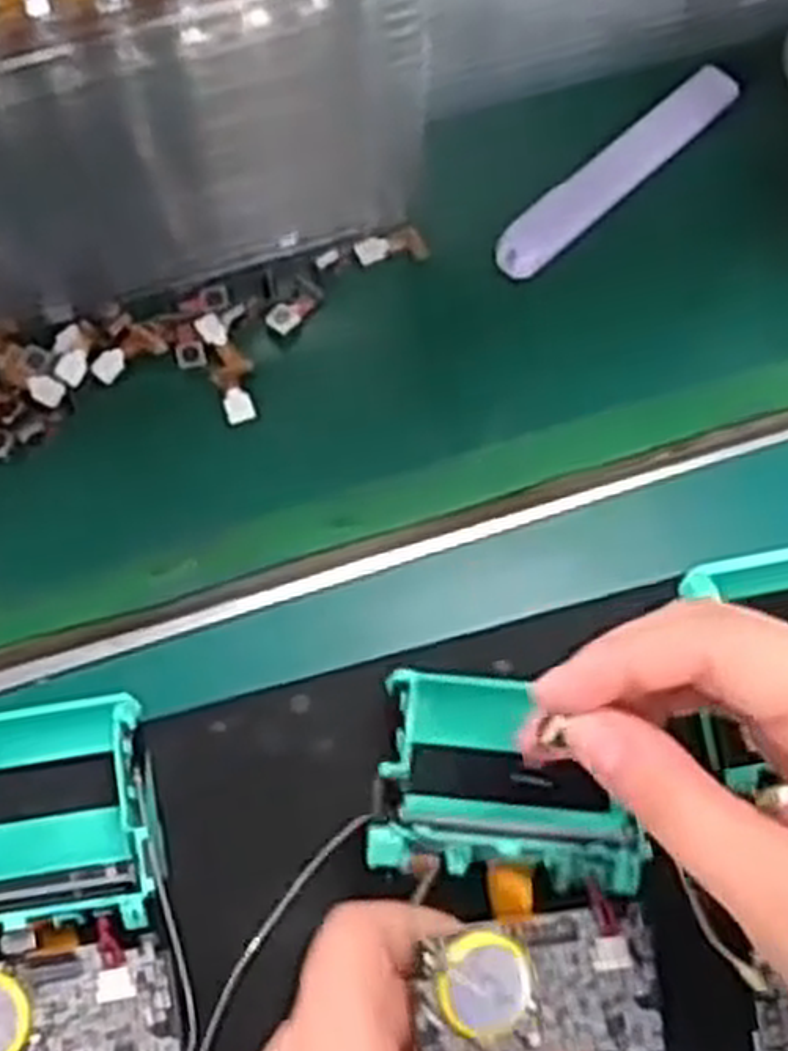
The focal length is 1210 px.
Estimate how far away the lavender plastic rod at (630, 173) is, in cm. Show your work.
Edges: (498, 271), (729, 73)
Actual size ≈ 10.2 cm
Size in the image = sqrt((729 - 498)^2 + (271 - 73)^2) = 304 px
Distance = focal length * actual size / size in the image = 1210 * 10.2 / 304 = 40.6 cm
